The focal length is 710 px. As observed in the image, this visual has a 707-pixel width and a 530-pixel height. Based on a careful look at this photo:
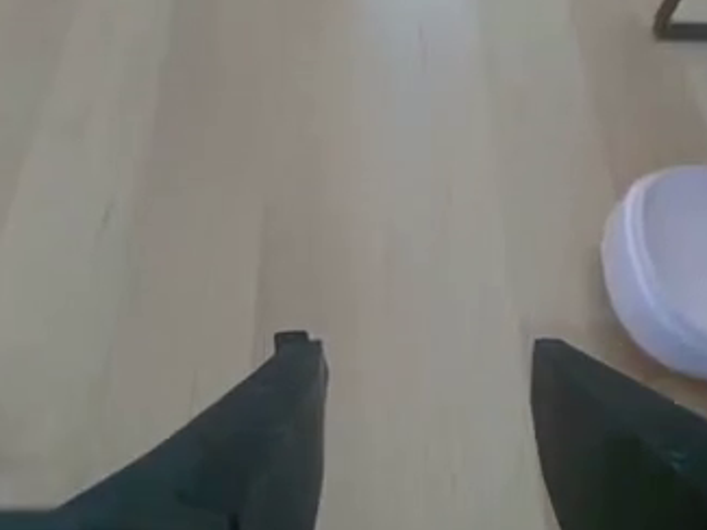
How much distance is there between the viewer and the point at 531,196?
0.912ft

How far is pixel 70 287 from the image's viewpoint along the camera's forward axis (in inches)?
9.69

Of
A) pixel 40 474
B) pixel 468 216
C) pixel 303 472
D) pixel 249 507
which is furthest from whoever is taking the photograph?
pixel 468 216

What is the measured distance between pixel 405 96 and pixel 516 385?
136 mm

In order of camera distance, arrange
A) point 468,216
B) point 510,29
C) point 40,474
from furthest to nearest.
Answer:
point 510,29
point 468,216
point 40,474

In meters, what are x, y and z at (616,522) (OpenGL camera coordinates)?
(0.030, -0.029, -0.079)

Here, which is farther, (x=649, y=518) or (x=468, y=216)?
(x=468, y=216)

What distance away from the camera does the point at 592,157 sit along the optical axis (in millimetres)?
291

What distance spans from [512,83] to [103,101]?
17.5 cm

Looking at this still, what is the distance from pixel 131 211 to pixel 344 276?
84 millimetres

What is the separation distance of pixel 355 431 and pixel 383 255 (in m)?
0.068

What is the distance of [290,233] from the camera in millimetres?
263

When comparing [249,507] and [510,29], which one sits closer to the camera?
[249,507]

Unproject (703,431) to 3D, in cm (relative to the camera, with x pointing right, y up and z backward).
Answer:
(3.9, -1.9, -7.8)

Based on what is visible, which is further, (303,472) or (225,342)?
(225,342)

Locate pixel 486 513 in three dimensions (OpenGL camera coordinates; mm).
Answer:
(40, -75, -212)

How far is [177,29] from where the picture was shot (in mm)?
321

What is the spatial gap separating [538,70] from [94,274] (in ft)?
0.681

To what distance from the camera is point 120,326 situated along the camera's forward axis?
0.239 meters

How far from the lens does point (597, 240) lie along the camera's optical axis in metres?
0.269

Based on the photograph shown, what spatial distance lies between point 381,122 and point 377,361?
0.357 ft

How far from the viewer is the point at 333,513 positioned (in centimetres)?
21.0

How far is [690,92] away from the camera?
0.314 m
